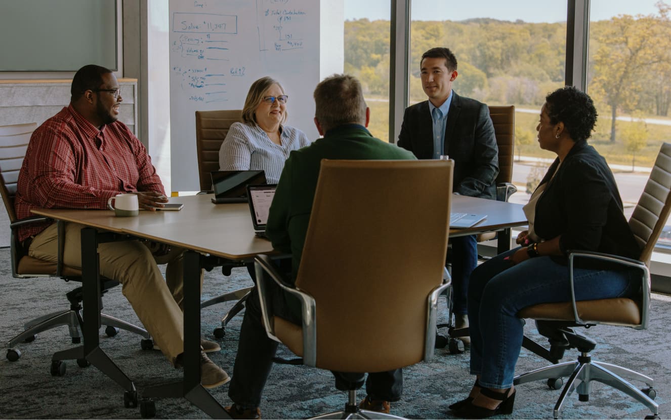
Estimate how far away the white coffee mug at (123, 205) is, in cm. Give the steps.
Edges: (107, 205), (139, 205)
Physical span: about 11.9 cm
Span in pixels = 139 - 107 = 32 px
Focal length: about 730 px
Depth = focal length * physical span / span in pixels = 730 * 11.9 / 32 = 271.5 cm
